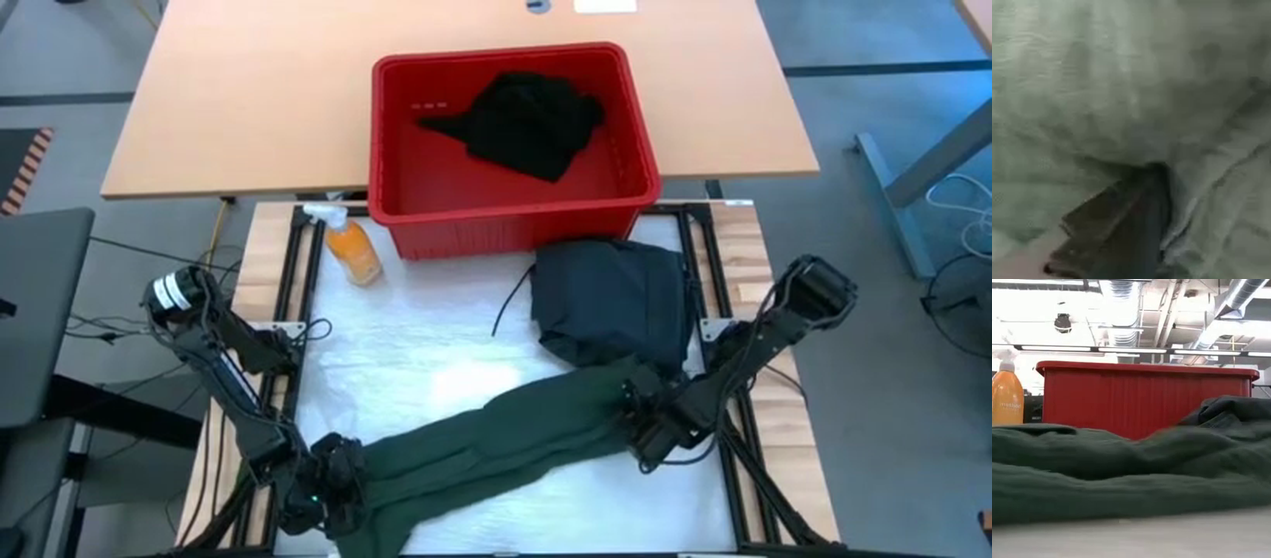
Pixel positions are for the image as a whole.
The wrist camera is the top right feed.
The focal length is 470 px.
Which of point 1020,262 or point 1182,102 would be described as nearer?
point 1020,262

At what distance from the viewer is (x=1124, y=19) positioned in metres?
0.102

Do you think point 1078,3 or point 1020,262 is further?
point 1078,3

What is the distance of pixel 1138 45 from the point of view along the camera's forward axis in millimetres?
102

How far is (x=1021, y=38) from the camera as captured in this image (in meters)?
0.107

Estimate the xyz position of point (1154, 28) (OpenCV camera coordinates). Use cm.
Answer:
(0.5, -2.4, 10.1)

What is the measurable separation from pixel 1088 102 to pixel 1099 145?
0.011 m

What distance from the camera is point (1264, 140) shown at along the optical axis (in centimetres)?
10.3

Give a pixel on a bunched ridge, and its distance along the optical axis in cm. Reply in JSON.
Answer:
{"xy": [1223, 151], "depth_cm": 10.4}

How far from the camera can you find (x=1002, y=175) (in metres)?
0.116

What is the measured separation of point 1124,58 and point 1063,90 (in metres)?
0.015

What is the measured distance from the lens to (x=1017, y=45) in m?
0.107

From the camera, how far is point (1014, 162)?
0.116 metres

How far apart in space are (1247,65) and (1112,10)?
3.2cm

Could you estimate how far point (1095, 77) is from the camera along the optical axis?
0.344 ft

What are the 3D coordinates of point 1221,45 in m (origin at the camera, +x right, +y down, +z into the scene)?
(0.020, -0.020, 0.100)
